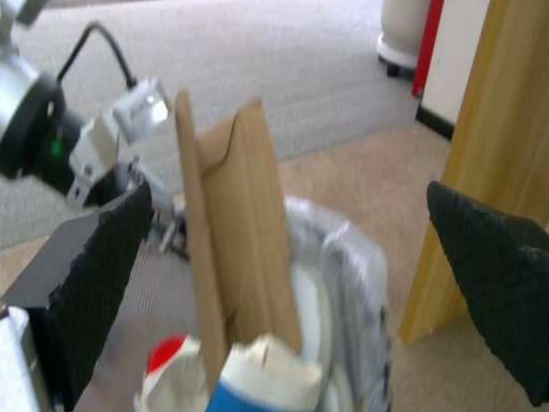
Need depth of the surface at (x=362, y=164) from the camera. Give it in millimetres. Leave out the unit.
1133
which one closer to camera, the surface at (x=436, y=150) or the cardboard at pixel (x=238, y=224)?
cardboard at pixel (x=238, y=224)
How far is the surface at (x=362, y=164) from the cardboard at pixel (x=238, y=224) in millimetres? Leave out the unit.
934
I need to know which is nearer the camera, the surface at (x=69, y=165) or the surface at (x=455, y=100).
surface at (x=69, y=165)
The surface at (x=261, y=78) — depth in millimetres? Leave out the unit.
1584
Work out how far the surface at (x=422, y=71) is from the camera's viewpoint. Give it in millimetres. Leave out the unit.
1431
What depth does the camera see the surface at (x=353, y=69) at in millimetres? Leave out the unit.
1722
